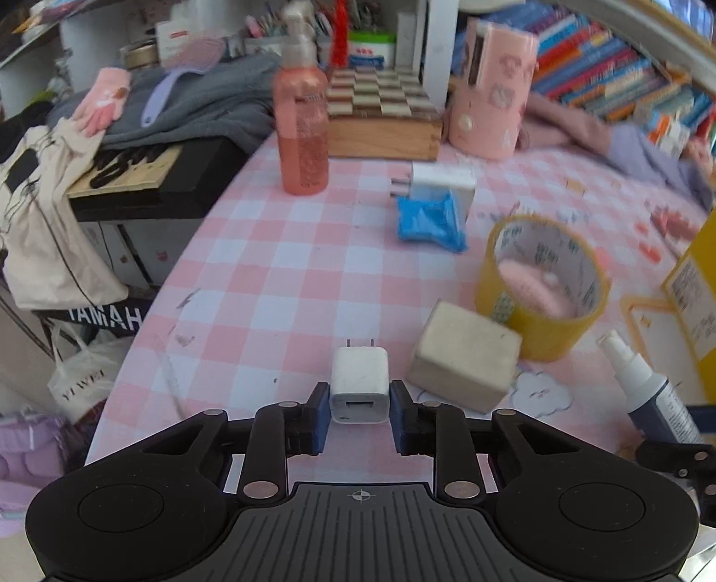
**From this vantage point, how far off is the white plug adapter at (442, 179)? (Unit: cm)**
24.6 cm or so.

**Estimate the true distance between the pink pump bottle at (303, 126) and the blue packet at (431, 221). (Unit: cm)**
Looks like 12.3 cm.

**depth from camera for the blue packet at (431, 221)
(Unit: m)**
About 0.242 m from the camera.

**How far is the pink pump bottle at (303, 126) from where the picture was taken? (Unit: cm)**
Maybe 24.3 cm.

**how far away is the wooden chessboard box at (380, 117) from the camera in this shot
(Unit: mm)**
The camera is 312 mm from the wooden chessboard box at (380, 117).

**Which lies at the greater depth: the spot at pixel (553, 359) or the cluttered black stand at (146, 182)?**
I'd go with the cluttered black stand at (146, 182).

